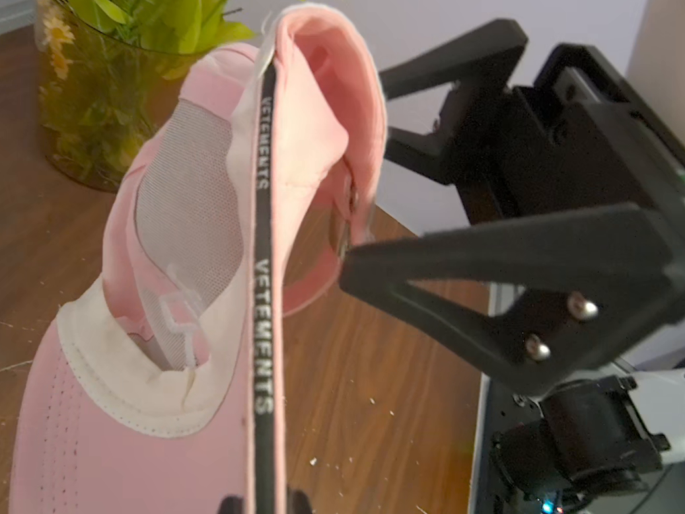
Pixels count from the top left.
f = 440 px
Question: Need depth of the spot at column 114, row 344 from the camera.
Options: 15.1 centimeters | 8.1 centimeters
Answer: 15.1 centimeters

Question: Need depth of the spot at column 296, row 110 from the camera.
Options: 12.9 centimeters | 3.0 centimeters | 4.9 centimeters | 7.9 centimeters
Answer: 12.9 centimeters

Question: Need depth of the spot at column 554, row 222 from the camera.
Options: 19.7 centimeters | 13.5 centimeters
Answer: 13.5 centimeters

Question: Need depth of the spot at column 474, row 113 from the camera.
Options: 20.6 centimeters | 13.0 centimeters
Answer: 20.6 centimeters

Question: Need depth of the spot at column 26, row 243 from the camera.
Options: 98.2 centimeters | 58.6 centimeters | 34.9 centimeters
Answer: 34.9 centimeters

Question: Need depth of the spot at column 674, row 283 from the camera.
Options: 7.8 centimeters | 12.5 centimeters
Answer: 12.5 centimeters

